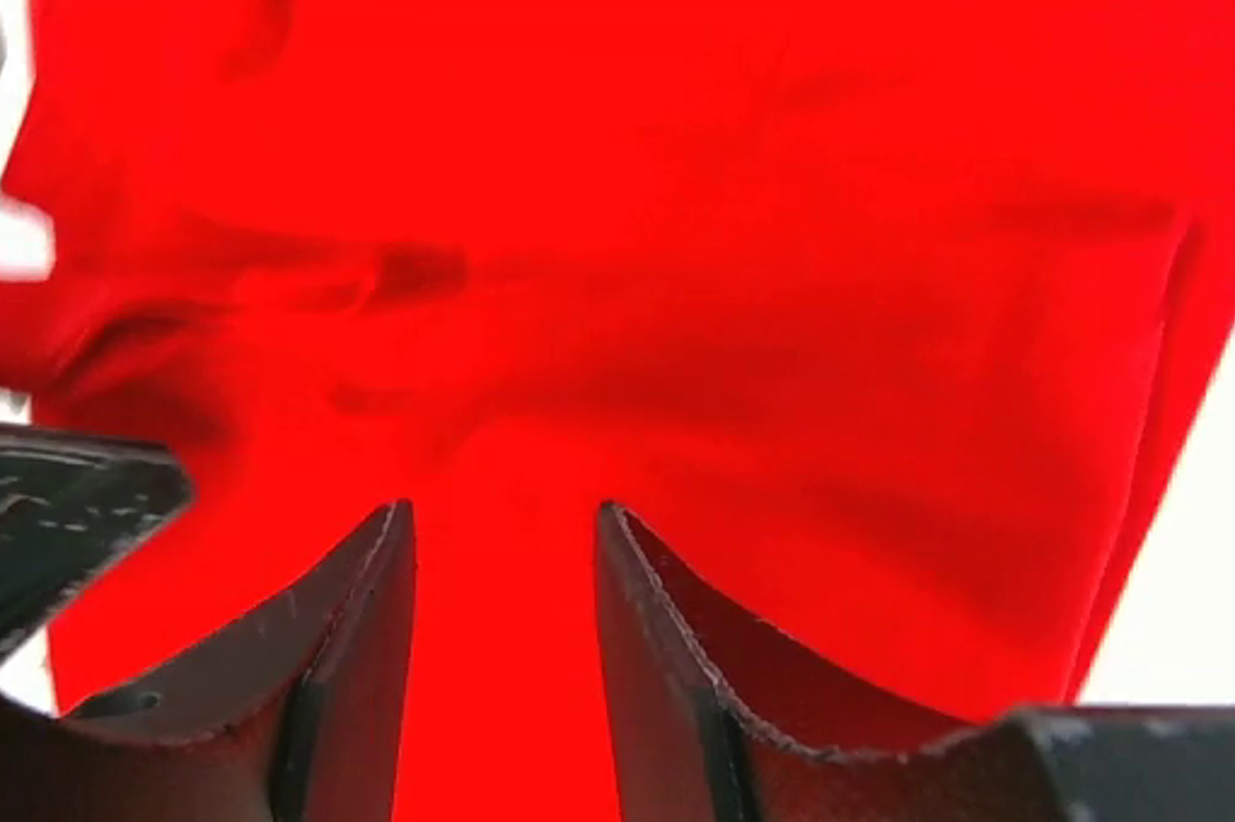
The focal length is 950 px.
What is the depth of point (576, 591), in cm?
21.0
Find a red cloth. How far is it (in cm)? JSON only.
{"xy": [777, 184], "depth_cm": 16.9}
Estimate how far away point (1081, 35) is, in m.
0.14
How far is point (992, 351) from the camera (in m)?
0.16
